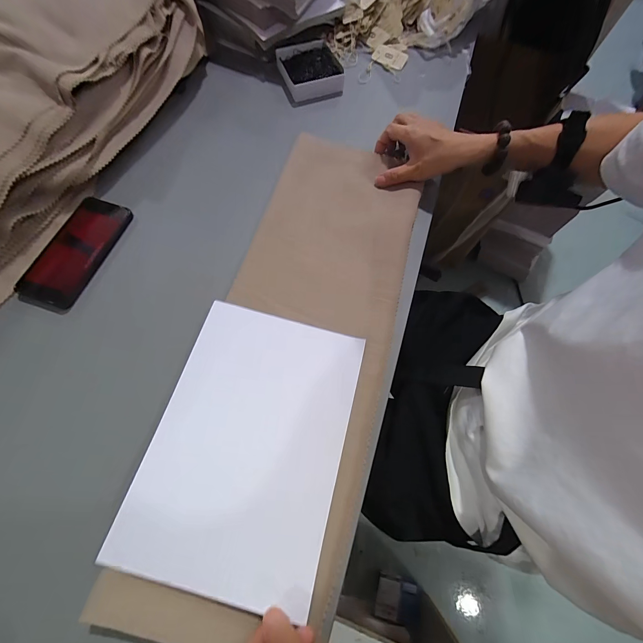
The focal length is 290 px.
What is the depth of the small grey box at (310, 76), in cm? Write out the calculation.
Edges: (282, 78), (341, 64)
True size across the view ≈ 11.0 cm
Size in pixels = √((341 − 282)² + (78 − 64)²) = 61 px
Distance = focal length × true size ÷ size in pixels = 290 × 11.0 ÷ 61 = 52.3 cm
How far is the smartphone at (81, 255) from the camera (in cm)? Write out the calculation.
Edges: (113, 203), (36, 305)
True size across the view ≈ 17.7 cm
Size in pixels = √((113 − 36)² + (305 − 203)²) = 128 px
Distance = focal length × true size ÷ size in pixels = 290 × 17.7 ÷ 128 = 40.1 cm
